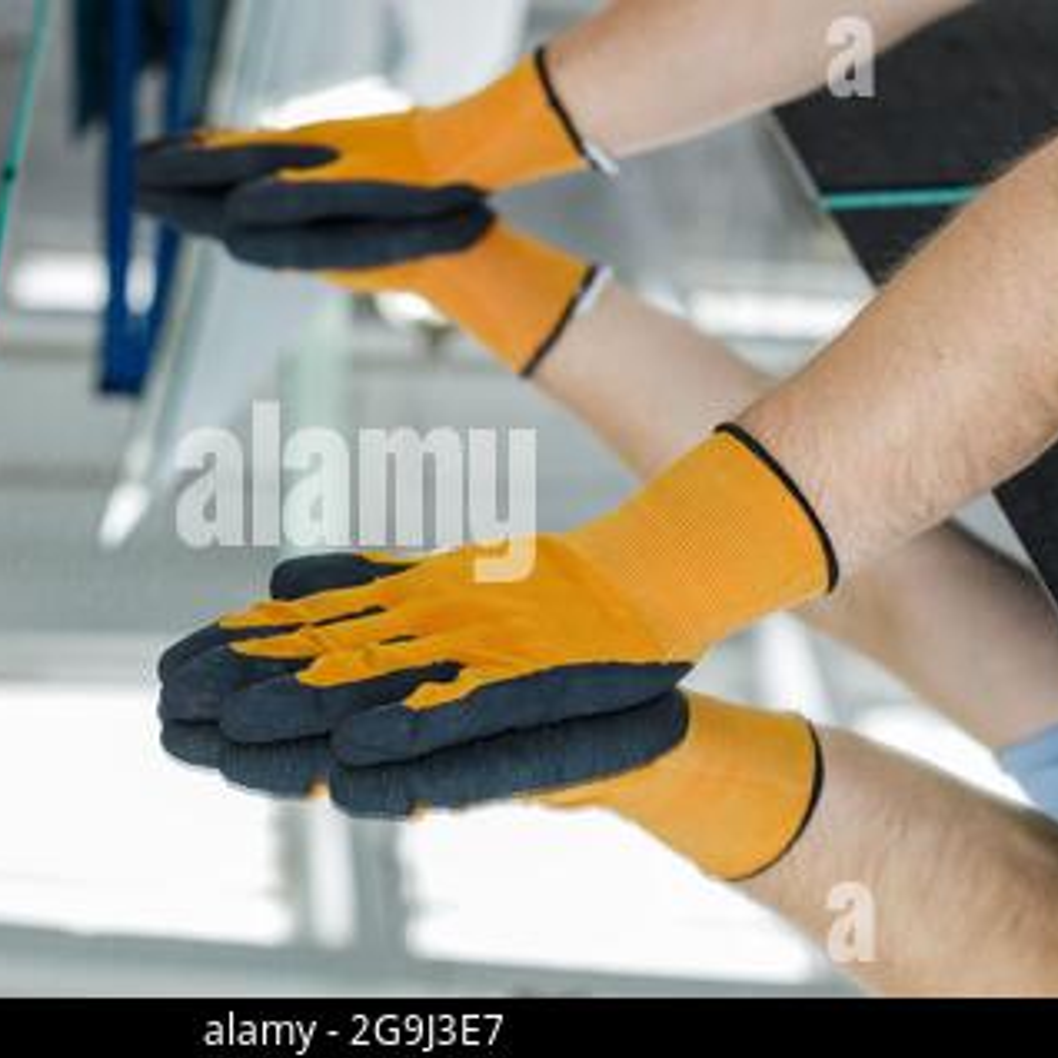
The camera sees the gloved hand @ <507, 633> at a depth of 1.02 meters.
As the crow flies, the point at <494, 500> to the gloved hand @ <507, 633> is 0.31 meters.
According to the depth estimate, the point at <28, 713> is 1.45 meters from the camera.
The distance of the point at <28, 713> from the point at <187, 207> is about 0.25 meters.
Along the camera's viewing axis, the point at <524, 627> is 1.02 meters out.
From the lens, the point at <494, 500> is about 1.33 meters away.
